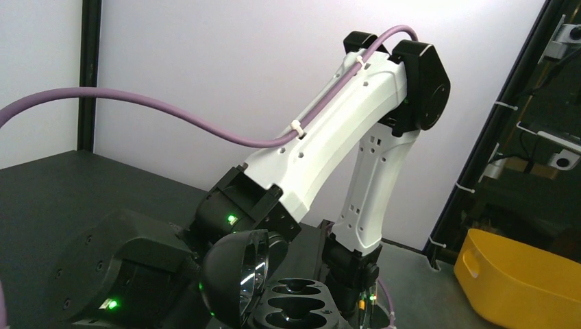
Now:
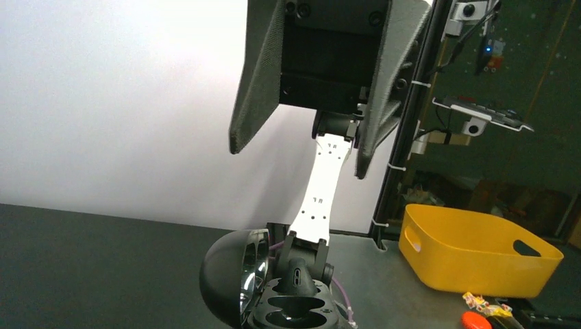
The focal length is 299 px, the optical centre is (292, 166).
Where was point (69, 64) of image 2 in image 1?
[181, 51]
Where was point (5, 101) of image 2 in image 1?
[130, 76]
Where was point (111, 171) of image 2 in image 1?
[196, 146]
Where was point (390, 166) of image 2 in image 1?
[457, 186]
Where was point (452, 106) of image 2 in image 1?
[540, 133]
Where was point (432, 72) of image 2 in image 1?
[523, 94]
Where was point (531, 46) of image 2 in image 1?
out of view
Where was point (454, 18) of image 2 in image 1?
[558, 41]
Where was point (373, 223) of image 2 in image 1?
[430, 240]
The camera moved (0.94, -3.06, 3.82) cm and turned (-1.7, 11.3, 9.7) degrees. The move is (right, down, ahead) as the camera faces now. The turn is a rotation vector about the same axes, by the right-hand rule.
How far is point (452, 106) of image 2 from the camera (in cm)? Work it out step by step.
In image 1: (540, 133)
Lens distortion: small
Without the rotation = (540, 133) rotated by (1.7, -11.3, -9.7) degrees = (446, 97)
Disparity in y = 97 − 106 = -9 px, too small to triangulate
Estimated depth ≈ 62.9 cm
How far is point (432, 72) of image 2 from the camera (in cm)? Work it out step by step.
In image 1: (523, 94)
Lens distortion: small
Without the rotation = (523, 94) rotated by (1.7, -11.3, -9.7) degrees = (428, 64)
Disparity in y = 64 − 72 = -8 px, too small to triangulate
Estimated depth ≈ 66.3 cm
